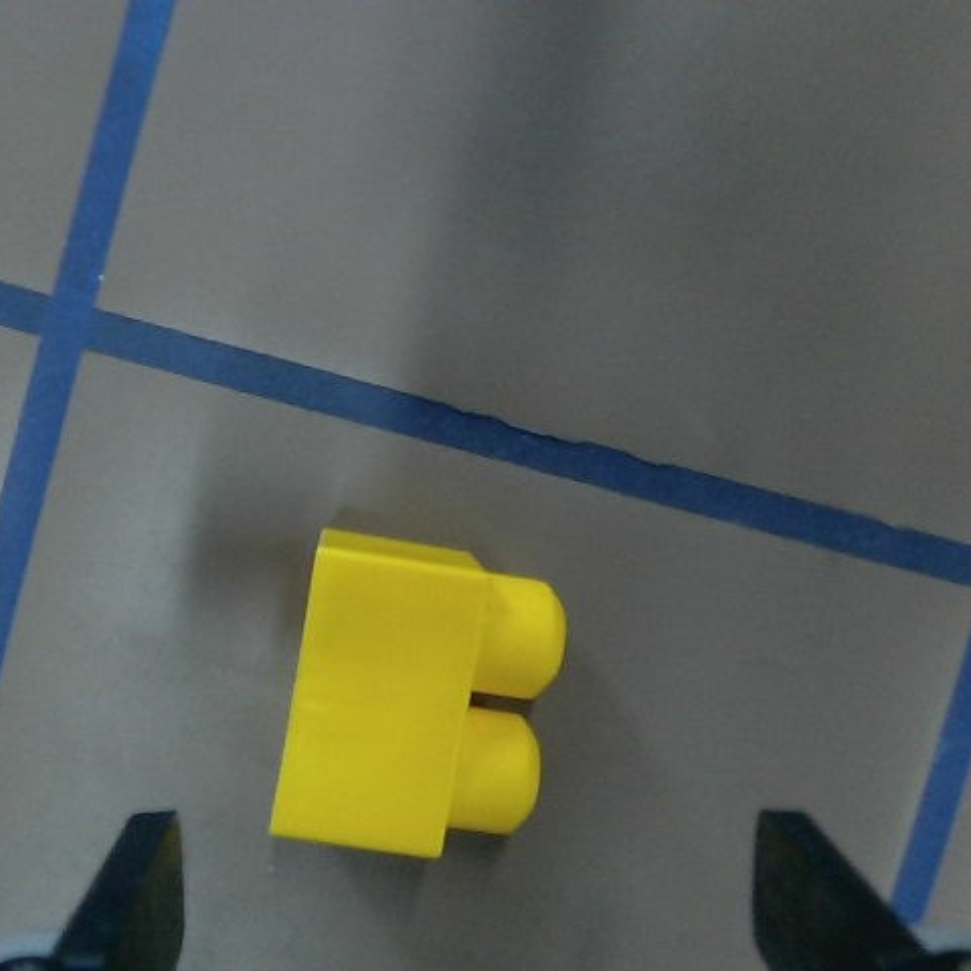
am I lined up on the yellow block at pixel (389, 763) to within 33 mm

yes

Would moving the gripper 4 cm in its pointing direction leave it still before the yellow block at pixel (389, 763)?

no

